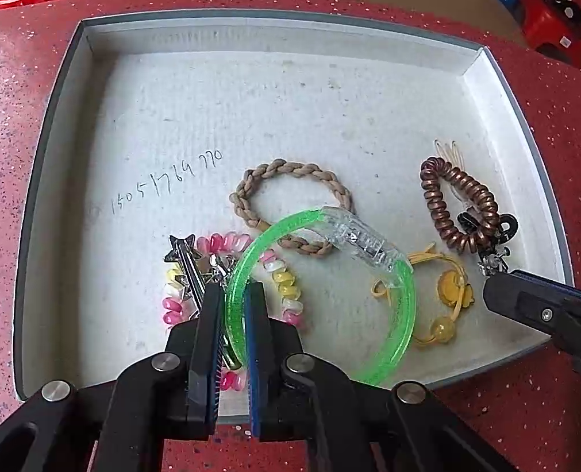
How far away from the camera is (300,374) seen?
0.080 m

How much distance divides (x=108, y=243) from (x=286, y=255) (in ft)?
0.282

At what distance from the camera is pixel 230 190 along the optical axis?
17.4 cm

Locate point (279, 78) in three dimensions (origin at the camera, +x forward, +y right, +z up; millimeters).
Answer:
(203, -5, 97)

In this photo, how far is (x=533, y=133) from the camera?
24.8 cm

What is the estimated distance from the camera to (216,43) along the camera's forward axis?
0.195m

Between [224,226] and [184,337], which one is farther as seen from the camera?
[224,226]

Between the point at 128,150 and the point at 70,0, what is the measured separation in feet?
0.598

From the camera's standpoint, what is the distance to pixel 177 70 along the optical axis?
191 mm

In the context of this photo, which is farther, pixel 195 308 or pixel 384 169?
pixel 384 169

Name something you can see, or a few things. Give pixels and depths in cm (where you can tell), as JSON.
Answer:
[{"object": "brown coil hair tie", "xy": [456, 205]}, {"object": "braided bracelet", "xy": [289, 177]}, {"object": "star hairpin", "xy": [185, 258], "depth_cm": 14.4}, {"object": "green bangle", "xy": [401, 298]}, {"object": "bead bracelet", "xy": [284, 281]}, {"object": "grey tray", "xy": [47, 132], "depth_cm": 13.5}]

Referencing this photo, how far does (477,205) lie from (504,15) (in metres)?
0.688

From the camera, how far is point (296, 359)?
8.4 cm

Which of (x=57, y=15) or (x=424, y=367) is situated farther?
(x=57, y=15)

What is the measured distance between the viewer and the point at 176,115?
18.2 centimetres

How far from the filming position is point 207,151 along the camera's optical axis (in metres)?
0.178

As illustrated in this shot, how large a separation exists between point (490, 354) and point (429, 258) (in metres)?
0.075

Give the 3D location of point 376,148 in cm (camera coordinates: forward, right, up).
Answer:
(20.0, 5.2, 5.0)
